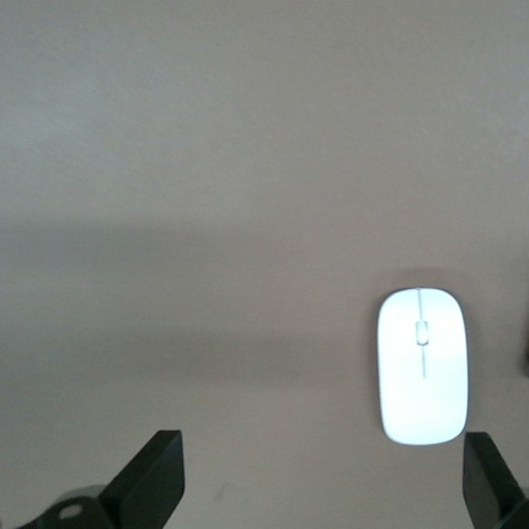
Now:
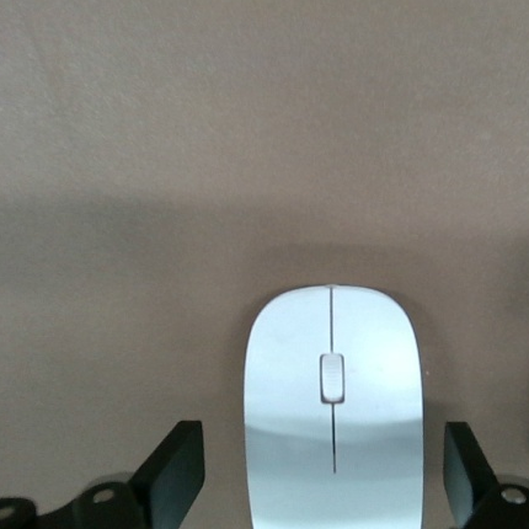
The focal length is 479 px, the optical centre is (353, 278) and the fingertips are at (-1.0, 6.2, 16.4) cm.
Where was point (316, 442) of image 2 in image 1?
[414, 362]
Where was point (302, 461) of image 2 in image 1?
[408, 372]
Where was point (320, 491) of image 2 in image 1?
[417, 385]
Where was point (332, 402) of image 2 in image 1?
[422, 344]
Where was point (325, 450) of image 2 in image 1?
[419, 366]
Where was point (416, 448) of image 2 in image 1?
[464, 371]
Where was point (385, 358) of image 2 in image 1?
[447, 323]
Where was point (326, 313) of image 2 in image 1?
[417, 301]
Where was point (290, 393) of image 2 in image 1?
[401, 341]
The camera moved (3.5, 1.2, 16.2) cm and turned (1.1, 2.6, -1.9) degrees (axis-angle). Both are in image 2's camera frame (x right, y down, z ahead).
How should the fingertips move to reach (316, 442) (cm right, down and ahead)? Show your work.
Match in image 1: (414, 362)
Lens distortion: small
With the camera's turn undone = (414, 362) rotated by (-1.1, -2.6, 1.9) degrees = (389, 373)
Parallax in x = 389 − 316 = 73 px
Pixels from centre = 389 − 353 = 36 px
Depth = (focal length × move right − pixels from centre × move ahead) ÷ parallax = (479 × 3.5 − 36 × 16.2) ÷ 73 = (1676.5 − 583.2) ÷ 73 = 1093.3 ÷ 73 = 15.0 cm
Right of the camera = (x − centre x) × depth ÷ focal length = (316 − 353) × 15.0 ÷ 479 = -1.2 cm
Down from the camera = (y − centre y) × depth ÷ focal length = (442 − 278) × 15.0 ÷ 479 = 5.1 cm
From the fingertips = (right, down, depth) − fingertips = (-1.2, 5.1, 15.0) − (-1.0, 6.2, 16.4) = (-0.2, -1.1, -1.4) cm
Between the fingers? maybe
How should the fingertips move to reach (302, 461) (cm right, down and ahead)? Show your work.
Match in image 1: (408, 372)
Lens distortion: small
With the camera's turn undone = (408, 372) rotated by (-1.1, -2.6, 1.9) degrees = (383, 383)
Parallax in x = 383 − 302 = 81 px
Pixels from centre = 383 − 353 = 30 px
Depth = (focal length × move right − pixels from centre × move ahead) ÷ parallax = (479 × 3.5 − 30 × 16.2) ÷ 81 = (1676.5 − 486) ÷ 81 = 1190.5 ÷ 81 = 14.7 cm
Right of the camera = (x − centre x) × depth ÷ focal length = (302 − 353) × 14.7 ÷ 479 = -1.6 cm
Down from the camera = (y − centre y) × depth ÷ focal length = (461 − 278) × 14.7 ÷ 479 = 5.6 cm
From the fingertips = (right, down, depth) − fingertips = (-1.6, 5.6, 14.7) − (-1.0, 6.2, 16.4) = (-0.6, -0.6, -1.7) cm
Between the fingers? yes
